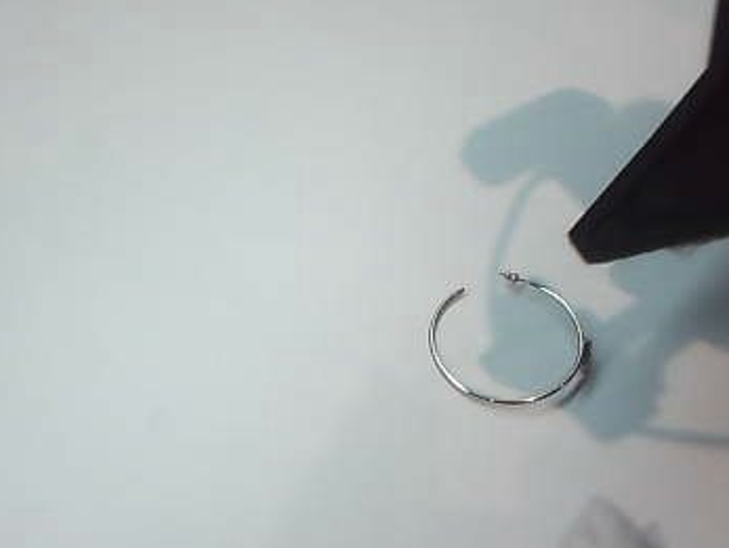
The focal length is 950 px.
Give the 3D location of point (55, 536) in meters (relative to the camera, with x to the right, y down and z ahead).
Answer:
(-0.095, 0.080, 0.292)

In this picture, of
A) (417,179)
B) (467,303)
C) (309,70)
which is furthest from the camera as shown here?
(309,70)

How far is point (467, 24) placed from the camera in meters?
0.451

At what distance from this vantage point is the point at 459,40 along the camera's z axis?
0.443 m

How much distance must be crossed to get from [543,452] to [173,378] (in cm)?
12.6

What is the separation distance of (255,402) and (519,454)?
0.089m

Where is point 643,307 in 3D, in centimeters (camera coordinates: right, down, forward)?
(10.2, 1.2, 35.6)

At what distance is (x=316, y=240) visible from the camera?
1.206ft

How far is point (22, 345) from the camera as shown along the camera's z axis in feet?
1.089

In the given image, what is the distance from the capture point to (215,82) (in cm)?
41.8

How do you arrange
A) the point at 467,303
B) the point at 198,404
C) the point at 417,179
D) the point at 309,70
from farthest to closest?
the point at 309,70 → the point at 417,179 → the point at 467,303 → the point at 198,404

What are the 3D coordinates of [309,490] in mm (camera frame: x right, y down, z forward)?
(-18, 69, 306)

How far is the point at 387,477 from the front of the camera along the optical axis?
1.017 ft

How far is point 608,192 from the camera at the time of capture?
25.8 cm

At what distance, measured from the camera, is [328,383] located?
329mm

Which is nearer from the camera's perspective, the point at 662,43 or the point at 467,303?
the point at 467,303

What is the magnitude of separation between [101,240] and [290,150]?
0.087 meters

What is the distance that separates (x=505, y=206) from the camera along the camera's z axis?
38.2 cm

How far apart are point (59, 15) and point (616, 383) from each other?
0.299 m

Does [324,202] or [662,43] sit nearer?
[324,202]

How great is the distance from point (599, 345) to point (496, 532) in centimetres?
8.2

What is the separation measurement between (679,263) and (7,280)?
0.828ft

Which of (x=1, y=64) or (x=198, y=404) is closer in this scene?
(x=198, y=404)
